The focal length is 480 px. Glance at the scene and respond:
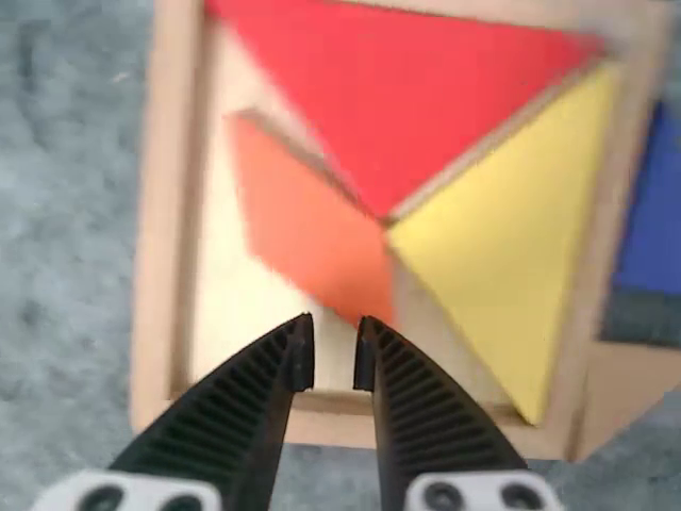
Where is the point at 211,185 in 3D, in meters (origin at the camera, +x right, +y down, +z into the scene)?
(-0.036, -0.018, 0.126)

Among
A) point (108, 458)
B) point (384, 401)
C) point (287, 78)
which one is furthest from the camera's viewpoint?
point (108, 458)

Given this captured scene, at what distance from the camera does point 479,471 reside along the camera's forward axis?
80mm

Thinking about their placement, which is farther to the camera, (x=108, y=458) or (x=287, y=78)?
(x=108, y=458)

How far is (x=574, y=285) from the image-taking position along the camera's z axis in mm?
130

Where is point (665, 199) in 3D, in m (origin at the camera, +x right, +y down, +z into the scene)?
(0.082, -0.015, 0.125)

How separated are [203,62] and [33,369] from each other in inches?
3.82

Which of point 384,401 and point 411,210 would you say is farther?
point 411,210

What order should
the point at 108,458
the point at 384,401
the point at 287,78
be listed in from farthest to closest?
the point at 108,458 → the point at 287,78 → the point at 384,401

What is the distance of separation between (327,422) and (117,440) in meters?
0.062

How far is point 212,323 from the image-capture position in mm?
132

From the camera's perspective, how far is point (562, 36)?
117 mm

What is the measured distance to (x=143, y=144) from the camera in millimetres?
126

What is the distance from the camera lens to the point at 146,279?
0.411ft

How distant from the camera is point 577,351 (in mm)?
135

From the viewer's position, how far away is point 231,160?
125mm

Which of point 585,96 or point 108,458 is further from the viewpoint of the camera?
point 108,458

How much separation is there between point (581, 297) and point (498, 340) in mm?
25

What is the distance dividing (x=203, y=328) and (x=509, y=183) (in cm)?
9.0

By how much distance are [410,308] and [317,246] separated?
31 millimetres

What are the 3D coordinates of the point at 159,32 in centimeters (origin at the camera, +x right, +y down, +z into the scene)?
(-4.6, -5.3, 11.4)

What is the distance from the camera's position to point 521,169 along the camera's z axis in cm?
12.2

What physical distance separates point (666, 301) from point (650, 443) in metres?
0.044
